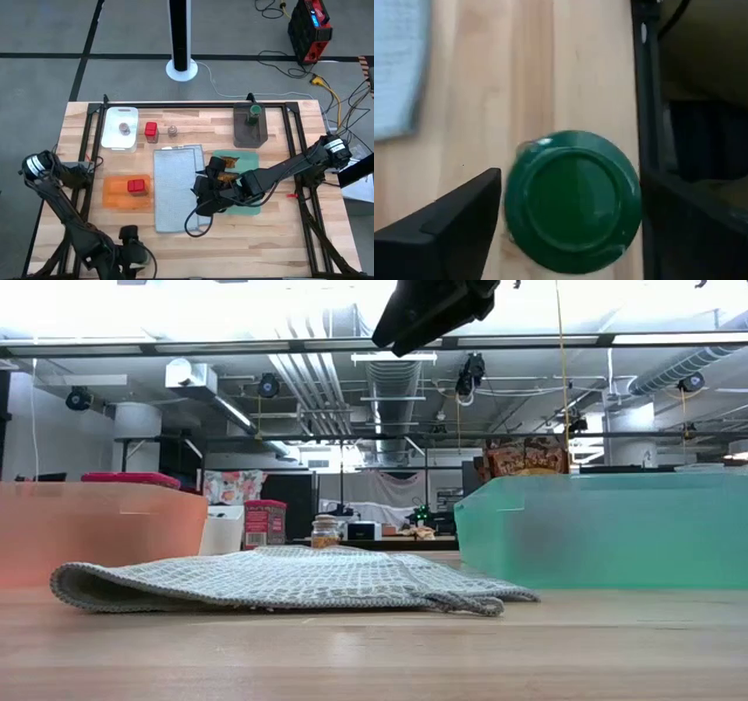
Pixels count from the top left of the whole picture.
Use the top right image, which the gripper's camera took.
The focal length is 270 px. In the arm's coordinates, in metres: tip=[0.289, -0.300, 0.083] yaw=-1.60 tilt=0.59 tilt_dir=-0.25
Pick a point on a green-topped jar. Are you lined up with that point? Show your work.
Green-topped jar: pixel (572, 200)
Where the gripper would land: (572, 178)
Error right in the image ≈ -0.006 m
Error up in the image ≈ -0.008 m
Image right, in the arm's axes = (cos(yaw), sin(yaw)) = (cos(-1.60), sin(-1.60)) = (-0.029, -1.000)
Image up, in the arm's axes = (-sin(yaw), cos(yaw)) = (1.000, -0.029)
Move = error right * image right + error up * image up = -0.006 * (-0.029, -1.000) + (-0.008) * (1.000, -0.029) = (-0.008, 0.006) m
New position = tip + move = (0.289, -0.300) + (-0.008, 0.006) = (0.281, -0.294) m
Length of the move = sqrt((-0.008)^2 + 0.006^2) = 0.010 m
Lined up (within 0.02 m)? 0.010 < 0.02, so yes
